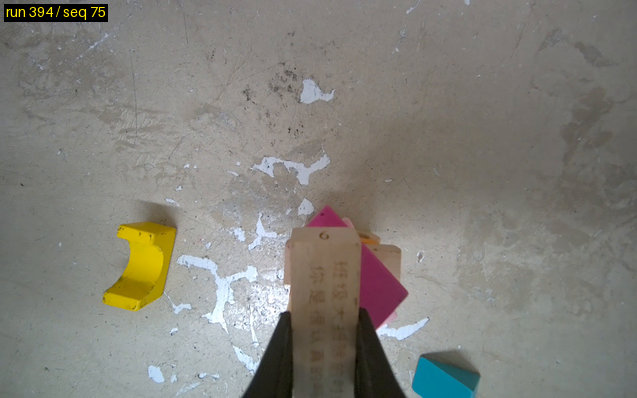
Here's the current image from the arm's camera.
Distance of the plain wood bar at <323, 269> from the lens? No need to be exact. 3 inches.
